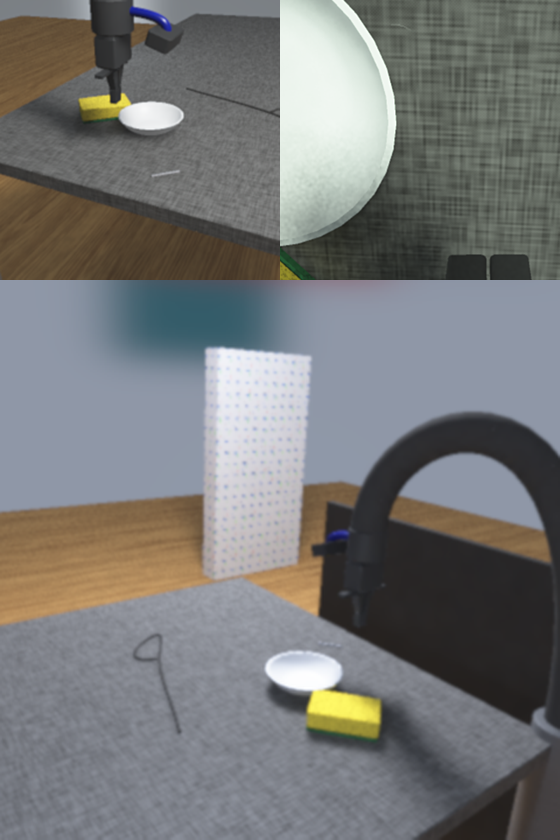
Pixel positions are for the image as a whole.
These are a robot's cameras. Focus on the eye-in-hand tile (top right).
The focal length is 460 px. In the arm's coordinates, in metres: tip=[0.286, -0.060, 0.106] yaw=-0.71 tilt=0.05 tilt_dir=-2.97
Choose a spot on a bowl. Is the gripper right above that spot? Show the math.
Bowl: at (289, 102)
Where the gripper would land: (493, 133)
Error right in the image ≈ -0.092 m
Error up in the image ≈ 0.016 m
Image right, in the arm's axes = (cos(yaw), sin(yaw)) = (cos(-0.71), sin(-0.71)) = (0.758, -0.652)
Image up, in the arm's axes = (-sin(yaw), cos(yaw)) = (0.652, 0.758)
Move = error right × image right + error up × image up = -0.092 × (0.758, -0.652) + 0.016 × (0.652, 0.758) = (-0.059, 0.072) m
Goal = tip + move = (0.286, -0.060) + (-0.059, 0.072) = (0.227, 0.012) m
Length of the move = √((-0.059)² + 0.072²) = 0.093 m
Lined up (within 0.02 m)? 0.093 ≥ 0.02, so no
